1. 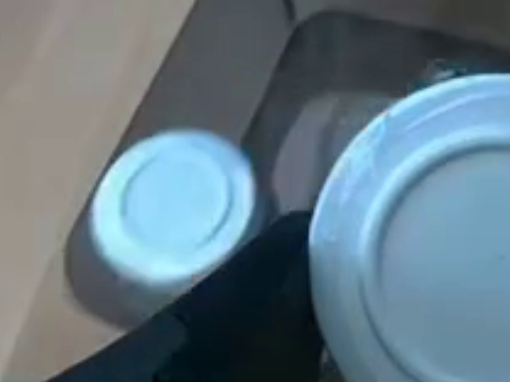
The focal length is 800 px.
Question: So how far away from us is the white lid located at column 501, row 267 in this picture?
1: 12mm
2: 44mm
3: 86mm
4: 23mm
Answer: 3: 86mm

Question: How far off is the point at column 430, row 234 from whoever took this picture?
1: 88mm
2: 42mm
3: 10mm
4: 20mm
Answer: 1: 88mm

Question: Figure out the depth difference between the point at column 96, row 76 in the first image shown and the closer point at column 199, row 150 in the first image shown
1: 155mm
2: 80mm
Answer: 1: 155mm

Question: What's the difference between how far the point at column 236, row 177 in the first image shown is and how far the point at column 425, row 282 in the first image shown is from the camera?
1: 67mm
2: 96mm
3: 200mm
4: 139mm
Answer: 4: 139mm

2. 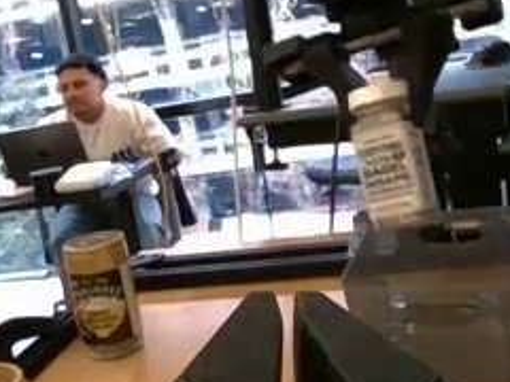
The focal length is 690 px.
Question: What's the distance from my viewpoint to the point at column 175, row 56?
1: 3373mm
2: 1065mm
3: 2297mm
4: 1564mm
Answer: 1: 3373mm

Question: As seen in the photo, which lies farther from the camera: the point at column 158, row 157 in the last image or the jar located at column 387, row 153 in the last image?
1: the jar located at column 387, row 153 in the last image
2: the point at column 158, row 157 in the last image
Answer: 2: the point at column 158, row 157 in the last image

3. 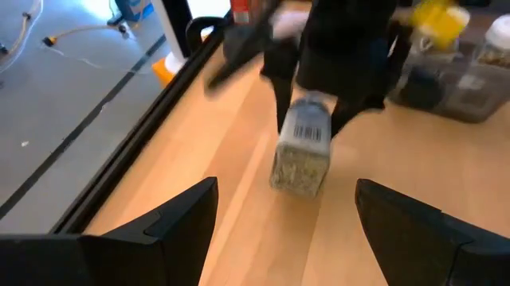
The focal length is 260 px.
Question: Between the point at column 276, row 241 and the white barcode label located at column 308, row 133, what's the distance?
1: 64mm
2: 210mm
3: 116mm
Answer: 3: 116mm

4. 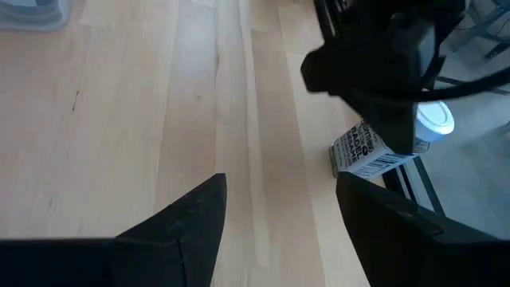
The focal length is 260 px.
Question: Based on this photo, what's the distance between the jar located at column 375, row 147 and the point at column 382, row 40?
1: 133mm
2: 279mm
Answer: 1: 133mm

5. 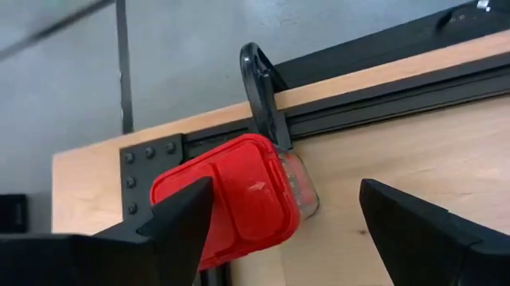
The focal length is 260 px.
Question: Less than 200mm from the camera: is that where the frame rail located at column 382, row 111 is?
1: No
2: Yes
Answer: 2: Yes

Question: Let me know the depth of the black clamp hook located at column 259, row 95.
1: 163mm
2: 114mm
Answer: 1: 163mm

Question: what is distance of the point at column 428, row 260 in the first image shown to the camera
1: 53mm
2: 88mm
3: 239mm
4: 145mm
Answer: 2: 88mm

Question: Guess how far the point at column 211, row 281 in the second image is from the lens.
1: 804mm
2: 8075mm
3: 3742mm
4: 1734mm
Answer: 1: 804mm

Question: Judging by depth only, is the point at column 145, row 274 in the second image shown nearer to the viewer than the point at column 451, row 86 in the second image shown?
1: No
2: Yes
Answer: 2: Yes

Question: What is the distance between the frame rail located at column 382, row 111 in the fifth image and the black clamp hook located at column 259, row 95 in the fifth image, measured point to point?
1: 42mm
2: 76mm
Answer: 2: 76mm

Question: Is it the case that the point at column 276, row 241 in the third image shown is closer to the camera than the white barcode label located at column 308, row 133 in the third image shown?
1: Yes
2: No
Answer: 2: No

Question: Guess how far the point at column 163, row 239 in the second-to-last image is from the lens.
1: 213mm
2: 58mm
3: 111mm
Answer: 2: 58mm

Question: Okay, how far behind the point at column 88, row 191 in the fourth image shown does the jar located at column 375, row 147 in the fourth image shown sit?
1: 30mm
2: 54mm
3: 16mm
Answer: 1: 30mm

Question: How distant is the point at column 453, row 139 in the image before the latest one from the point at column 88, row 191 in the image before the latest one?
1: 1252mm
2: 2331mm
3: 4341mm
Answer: 2: 2331mm

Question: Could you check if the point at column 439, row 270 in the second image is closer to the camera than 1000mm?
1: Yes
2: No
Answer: 1: Yes

